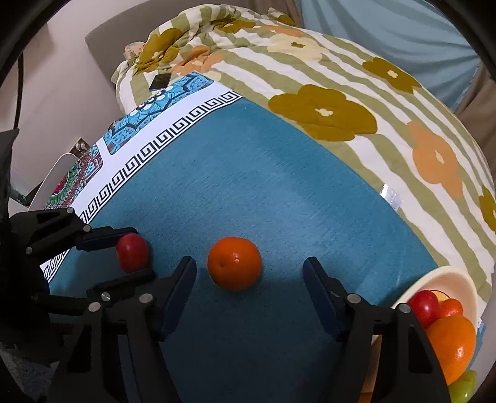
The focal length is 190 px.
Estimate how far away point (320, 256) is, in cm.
13.6
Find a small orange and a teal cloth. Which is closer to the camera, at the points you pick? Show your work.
Small orange: at (235, 259), depth: about 11.1 cm
Teal cloth: at (245, 174), depth: about 16.8 cm
Compare the depths: 11.1 < 16.8
Closer to the camera: small orange
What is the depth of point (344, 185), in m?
0.157
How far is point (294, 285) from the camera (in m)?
0.130
